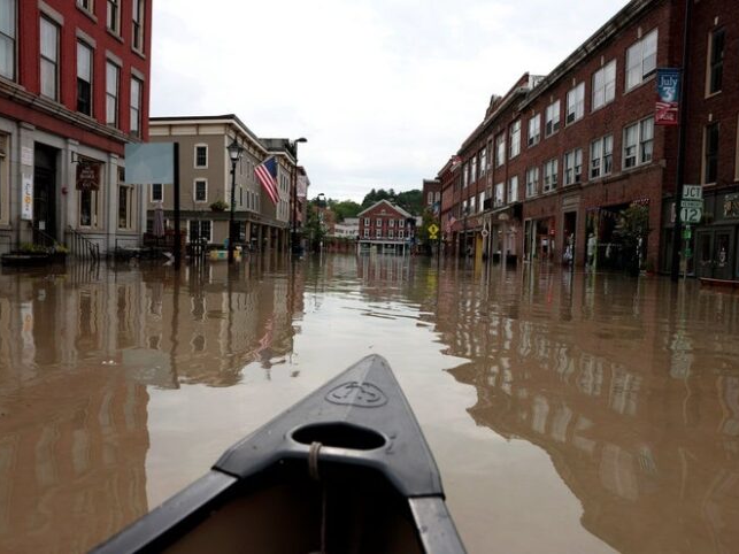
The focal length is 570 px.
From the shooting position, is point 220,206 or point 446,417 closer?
point 446,417

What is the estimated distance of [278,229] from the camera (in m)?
65.9

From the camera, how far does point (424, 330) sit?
7190 mm

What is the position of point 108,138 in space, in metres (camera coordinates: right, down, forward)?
(-10.37, -5.50, 22.53)

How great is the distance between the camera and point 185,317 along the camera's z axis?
7.58 m

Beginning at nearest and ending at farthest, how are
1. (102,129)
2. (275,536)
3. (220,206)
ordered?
(275,536), (102,129), (220,206)

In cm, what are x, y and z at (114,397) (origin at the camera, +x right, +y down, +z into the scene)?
(-174, 82, 387)

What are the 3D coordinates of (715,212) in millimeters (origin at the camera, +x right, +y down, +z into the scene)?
(12039, -2262, 19941)

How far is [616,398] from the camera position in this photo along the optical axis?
420 cm

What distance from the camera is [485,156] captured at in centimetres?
5047

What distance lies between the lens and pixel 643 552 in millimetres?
2156

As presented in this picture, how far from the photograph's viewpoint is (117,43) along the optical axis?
22719mm

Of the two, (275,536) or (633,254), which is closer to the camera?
(275,536)

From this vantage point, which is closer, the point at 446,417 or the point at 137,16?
the point at 446,417

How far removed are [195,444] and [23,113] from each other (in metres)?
18.0

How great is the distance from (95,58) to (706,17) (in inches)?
884

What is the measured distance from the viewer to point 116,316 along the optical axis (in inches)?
291

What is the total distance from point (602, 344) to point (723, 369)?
1.34 m

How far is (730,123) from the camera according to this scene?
1935cm

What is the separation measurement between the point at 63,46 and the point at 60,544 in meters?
21.1

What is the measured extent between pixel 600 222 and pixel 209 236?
3102 centimetres

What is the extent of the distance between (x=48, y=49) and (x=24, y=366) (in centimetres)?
1790

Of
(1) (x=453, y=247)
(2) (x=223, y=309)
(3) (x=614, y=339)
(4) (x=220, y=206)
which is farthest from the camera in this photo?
(1) (x=453, y=247)
